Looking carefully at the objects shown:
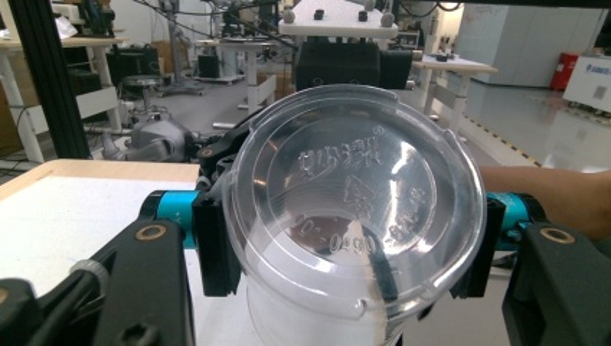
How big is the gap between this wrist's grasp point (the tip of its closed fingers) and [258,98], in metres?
2.745

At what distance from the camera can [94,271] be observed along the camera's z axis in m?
0.064

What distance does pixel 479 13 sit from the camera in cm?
481.7

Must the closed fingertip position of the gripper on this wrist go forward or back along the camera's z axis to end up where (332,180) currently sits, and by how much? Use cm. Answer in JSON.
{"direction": "back", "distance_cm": 3.0}

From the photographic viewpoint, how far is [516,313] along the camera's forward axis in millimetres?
70

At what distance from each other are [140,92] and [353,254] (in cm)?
320.3

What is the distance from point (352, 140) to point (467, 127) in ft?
12.777

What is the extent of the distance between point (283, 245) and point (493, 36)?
5.880 meters

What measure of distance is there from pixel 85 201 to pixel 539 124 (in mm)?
4524

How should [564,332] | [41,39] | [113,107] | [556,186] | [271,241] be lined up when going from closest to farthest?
[564,332], [271,241], [556,186], [41,39], [113,107]

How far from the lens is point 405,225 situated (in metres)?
0.077

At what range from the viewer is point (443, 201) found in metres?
0.081

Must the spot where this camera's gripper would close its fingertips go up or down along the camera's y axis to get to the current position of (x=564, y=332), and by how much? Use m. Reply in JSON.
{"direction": "down", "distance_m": 0.018}

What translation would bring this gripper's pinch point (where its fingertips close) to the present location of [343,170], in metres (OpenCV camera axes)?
(0.001, -0.008, -0.029)

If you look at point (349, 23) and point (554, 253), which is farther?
point (349, 23)

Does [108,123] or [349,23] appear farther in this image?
[108,123]

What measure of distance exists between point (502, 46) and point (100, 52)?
17.425 feet

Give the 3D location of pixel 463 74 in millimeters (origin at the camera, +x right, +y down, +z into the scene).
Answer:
(1526, -958, 3015)

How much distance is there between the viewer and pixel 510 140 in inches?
121.59

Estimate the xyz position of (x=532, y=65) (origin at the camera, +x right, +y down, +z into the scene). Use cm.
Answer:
(360.3, -170.8, 492.9)

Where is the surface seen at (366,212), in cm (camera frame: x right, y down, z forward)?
(1.5, 1.0, 8.0)

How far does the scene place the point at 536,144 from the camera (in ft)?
9.863

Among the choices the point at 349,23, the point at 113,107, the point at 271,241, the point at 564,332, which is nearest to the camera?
the point at 564,332

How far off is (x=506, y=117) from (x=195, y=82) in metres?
4.145

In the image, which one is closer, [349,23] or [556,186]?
[349,23]

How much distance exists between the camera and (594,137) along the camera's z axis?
3.345 metres

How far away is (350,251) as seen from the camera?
7.6 centimetres
